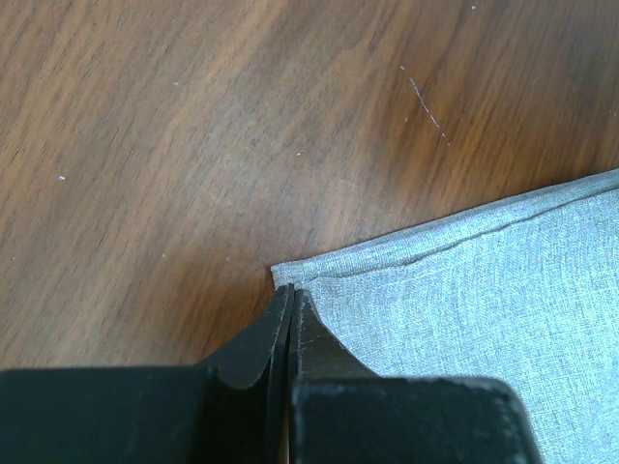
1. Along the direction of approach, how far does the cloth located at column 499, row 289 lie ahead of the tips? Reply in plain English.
Looks like 2.0 cm.
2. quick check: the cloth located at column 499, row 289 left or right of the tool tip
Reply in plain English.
Should be right.
